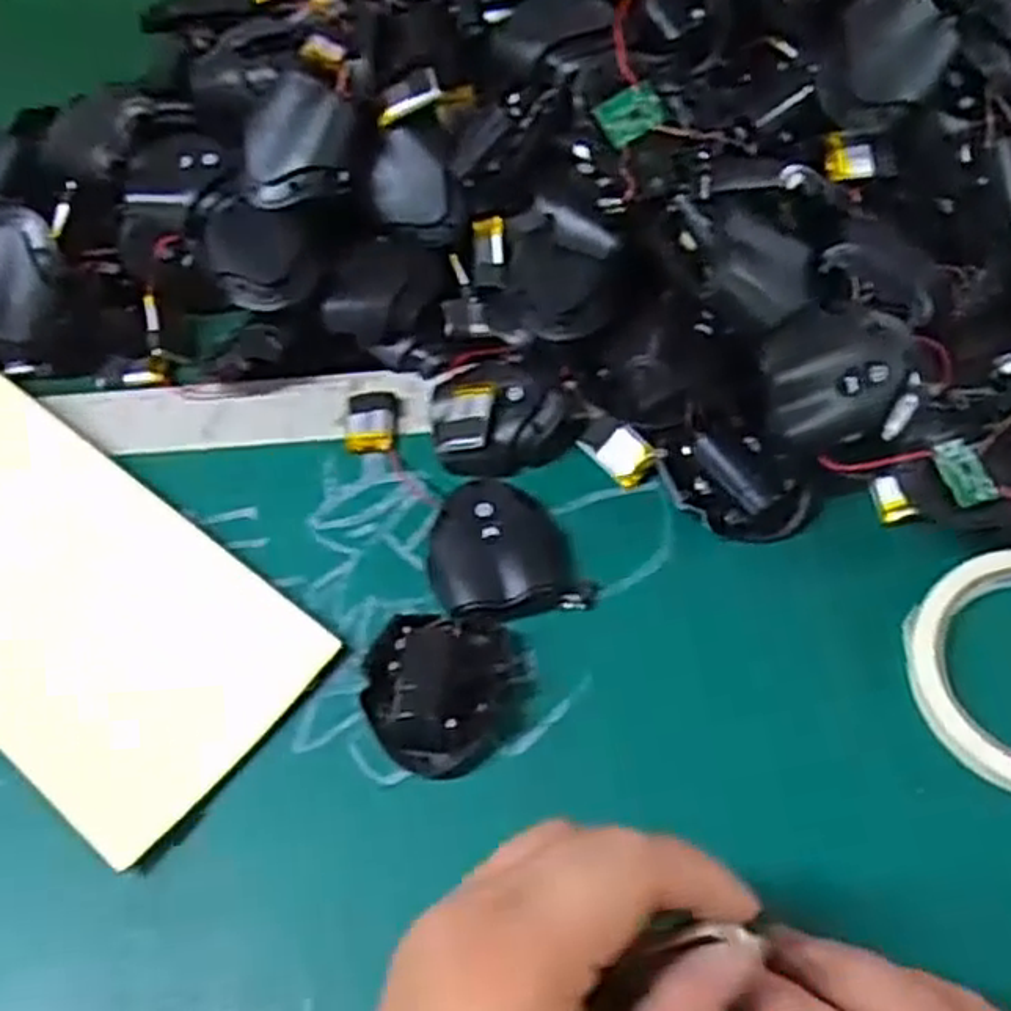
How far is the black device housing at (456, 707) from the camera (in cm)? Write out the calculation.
Edge pixels: (360, 694), (531, 694)
Actual size ≈ 6.3 cm
Apparent size = 531 - 360 = 171 px
Focal length ≈ 990 px
Distance from the camera = focal length × actual size / apparent size = 990 × 6.3 / 171 = 36.5 cm
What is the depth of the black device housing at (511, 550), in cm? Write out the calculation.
Edge pixels: (431, 586), (594, 586)
Actual size ≈ 6.5 cm
Apparent size = 594 - 431 = 163 px
Distance from the camera = focal length × actual size / apparent size = 990 × 6.5 / 163 = 39.5 cm
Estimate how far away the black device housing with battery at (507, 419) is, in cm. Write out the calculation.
Edge pixels: (429, 419), (586, 419)
Actual size ≈ 6.7 cm
Apparent size = 586 - 429 = 157 px
Distance from the camera = focal length × actual size / apparent size = 990 × 6.7 / 157 = 42.2 cm
